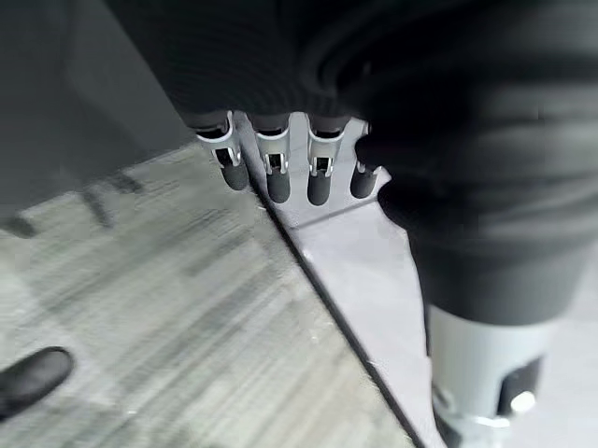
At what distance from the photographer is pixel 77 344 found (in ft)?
1.482

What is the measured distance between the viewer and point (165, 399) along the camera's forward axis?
1.659 feet

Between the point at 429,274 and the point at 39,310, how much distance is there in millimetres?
569

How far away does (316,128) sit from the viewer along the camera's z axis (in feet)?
0.427

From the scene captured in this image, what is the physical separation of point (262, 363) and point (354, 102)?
2.104ft

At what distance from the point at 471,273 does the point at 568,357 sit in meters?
0.480

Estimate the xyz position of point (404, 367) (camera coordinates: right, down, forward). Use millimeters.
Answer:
(230, 299, 681)

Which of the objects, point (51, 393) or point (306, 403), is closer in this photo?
point (51, 393)

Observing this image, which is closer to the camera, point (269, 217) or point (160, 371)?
point (160, 371)

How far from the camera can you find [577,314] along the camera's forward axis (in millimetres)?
355

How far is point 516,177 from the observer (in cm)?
4.9

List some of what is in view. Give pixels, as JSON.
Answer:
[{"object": "dark baseboard", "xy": [336, 316]}]

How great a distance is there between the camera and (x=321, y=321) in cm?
73.9

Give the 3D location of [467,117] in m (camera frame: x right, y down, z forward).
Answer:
(0.026, -0.020, 0.047)

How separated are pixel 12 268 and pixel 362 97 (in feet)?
1.895

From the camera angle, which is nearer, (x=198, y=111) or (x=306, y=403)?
(x=198, y=111)

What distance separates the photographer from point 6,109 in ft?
0.649

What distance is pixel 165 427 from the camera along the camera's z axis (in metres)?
0.498
